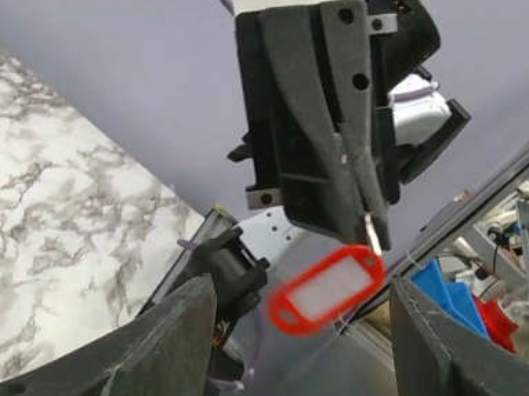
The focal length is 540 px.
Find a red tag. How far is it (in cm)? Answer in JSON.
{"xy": [350, 275], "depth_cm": 19.8}
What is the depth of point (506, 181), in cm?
82.9
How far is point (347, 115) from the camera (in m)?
0.23
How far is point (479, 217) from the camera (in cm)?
85.7
